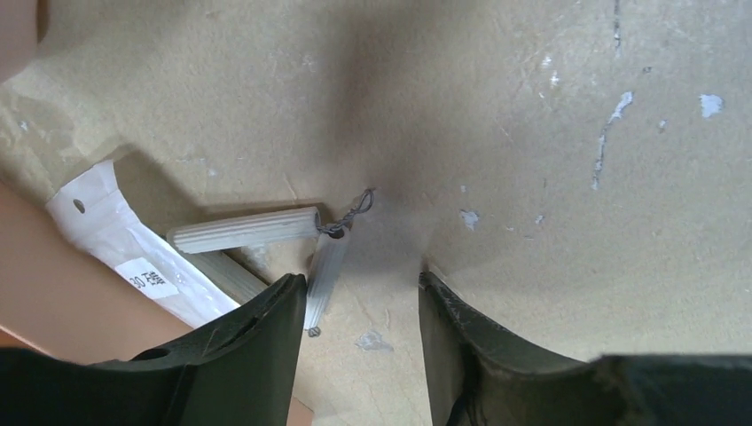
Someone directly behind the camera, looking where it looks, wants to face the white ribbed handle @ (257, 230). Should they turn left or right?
left
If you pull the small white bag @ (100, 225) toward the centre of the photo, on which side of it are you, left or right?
right
